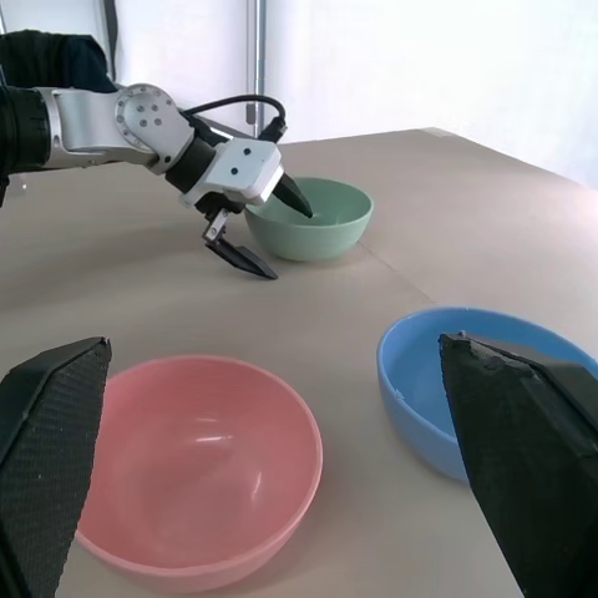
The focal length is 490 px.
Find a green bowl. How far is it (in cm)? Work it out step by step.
Position in the image: (295, 237)
Opposite edges: (247, 219), (368, 219)
Apparent size = 368 - 247 = 121 px
Real size ≈ 11.7 cm
Depth = focal length · real size / apparent size = 490 · 11.7 / 121 = 47.4 cm
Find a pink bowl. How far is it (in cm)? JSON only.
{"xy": [207, 470], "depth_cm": 29.2}
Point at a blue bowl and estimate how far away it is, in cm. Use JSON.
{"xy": [409, 417], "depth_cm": 27.3}
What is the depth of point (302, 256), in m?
0.48
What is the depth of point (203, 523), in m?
0.27
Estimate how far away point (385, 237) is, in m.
0.55
